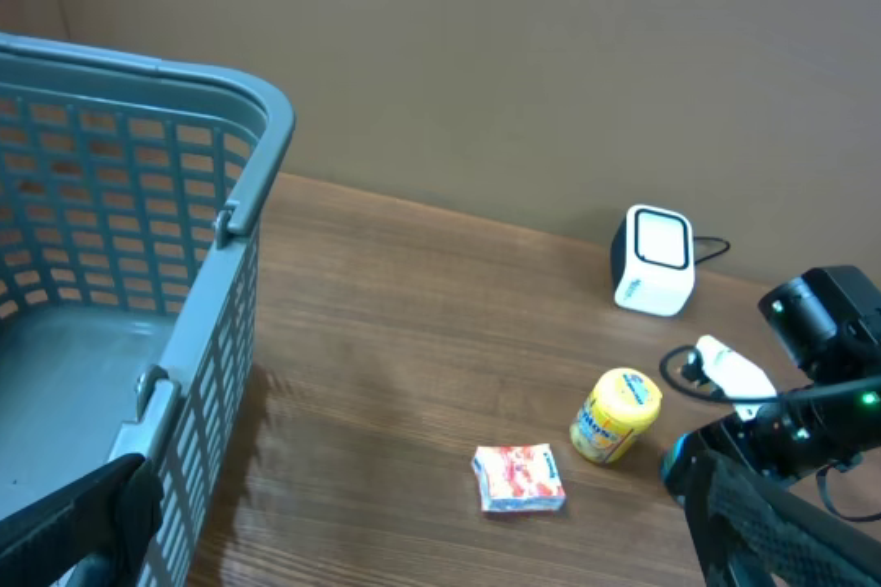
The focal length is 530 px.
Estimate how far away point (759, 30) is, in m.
0.57
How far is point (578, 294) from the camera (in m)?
0.69
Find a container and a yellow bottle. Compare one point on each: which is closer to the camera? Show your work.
Container: pixel (90, 155), depth ≈ 40.3 cm
Yellow bottle: pixel (624, 401), depth ≈ 46.5 cm
Compare the depths: 40.3 < 46.5
Closer to the camera: container
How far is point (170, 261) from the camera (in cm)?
46.8
